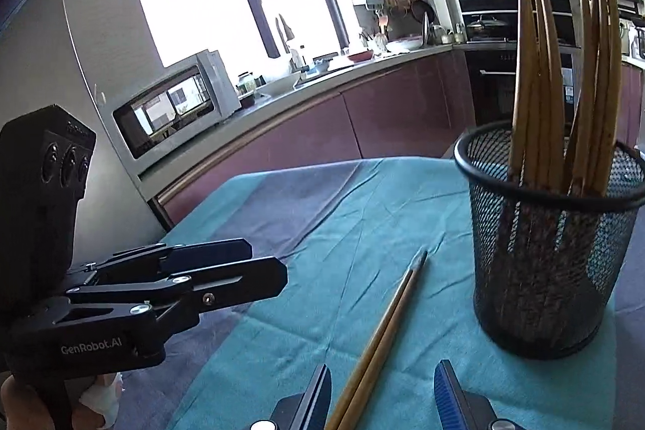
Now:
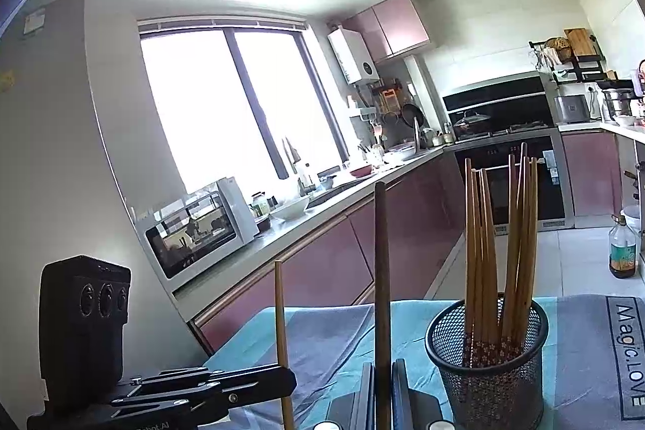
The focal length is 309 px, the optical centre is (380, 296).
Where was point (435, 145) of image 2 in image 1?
[444, 42]
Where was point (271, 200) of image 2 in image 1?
[259, 80]
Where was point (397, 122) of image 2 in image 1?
[405, 16]
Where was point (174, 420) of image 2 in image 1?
on the gripper
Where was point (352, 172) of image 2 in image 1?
[350, 57]
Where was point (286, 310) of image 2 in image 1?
[258, 175]
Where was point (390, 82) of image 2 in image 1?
out of view
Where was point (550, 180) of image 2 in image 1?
[564, 98]
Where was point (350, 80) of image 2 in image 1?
out of view
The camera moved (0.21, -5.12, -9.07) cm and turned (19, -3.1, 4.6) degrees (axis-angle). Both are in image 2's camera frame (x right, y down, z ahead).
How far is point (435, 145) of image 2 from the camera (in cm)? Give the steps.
Match in image 1: (444, 42)
Lens distortion: too large to triangulate
Depth ≈ 235.9 cm
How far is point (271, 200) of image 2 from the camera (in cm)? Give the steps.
Match in image 1: (259, 80)
Lens distortion: too large to triangulate
Depth ≈ 150.0 cm
